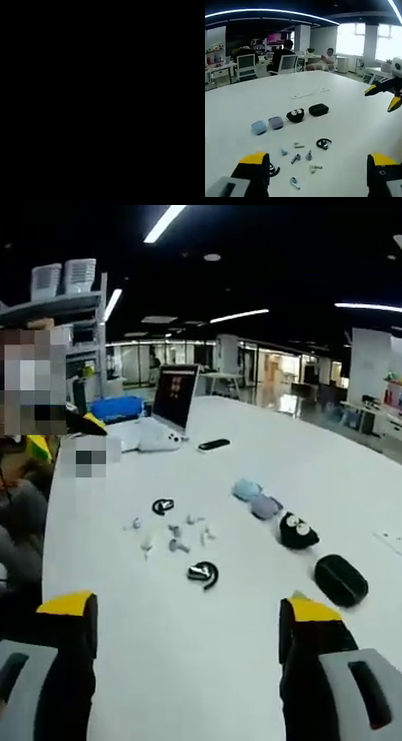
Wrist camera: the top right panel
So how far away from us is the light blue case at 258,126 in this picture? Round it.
0.38 meters
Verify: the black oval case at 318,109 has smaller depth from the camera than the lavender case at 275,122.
No
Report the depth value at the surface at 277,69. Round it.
2.16 meters
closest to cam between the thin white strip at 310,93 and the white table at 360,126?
The white table
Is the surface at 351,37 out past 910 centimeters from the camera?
No
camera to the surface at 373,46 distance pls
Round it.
3.74 meters
